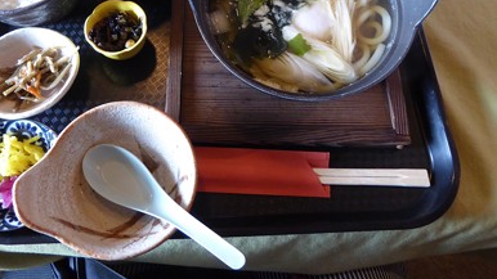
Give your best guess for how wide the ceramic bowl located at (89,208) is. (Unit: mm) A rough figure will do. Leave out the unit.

137

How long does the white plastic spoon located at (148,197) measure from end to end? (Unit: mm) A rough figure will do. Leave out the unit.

149

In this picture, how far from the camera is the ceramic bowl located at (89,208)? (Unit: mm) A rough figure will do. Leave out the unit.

455

